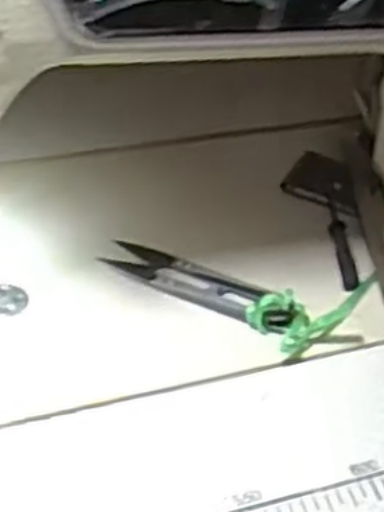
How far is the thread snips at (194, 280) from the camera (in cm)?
45.2
